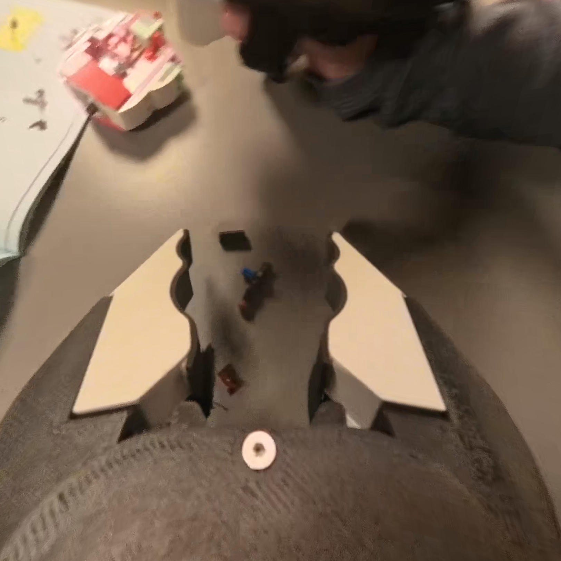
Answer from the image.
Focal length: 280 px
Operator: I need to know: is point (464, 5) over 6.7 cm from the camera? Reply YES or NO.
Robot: YES
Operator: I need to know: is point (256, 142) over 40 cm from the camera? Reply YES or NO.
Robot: NO
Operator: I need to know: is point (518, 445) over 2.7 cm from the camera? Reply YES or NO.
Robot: YES
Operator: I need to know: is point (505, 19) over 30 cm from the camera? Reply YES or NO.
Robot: NO
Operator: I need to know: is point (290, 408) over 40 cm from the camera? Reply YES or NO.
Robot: NO
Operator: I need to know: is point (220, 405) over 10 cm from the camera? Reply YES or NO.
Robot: YES
